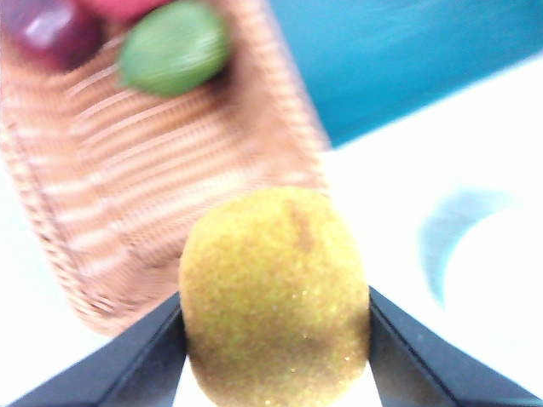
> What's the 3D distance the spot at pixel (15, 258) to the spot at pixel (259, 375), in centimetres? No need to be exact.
around 30 centimetres
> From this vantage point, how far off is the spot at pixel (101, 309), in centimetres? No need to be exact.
around 26 centimetres
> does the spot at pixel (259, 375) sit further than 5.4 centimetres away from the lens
yes
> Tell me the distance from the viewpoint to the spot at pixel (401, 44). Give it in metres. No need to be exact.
around 0.33 metres
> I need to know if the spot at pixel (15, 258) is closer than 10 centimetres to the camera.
no
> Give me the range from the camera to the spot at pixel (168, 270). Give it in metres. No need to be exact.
around 0.30 metres
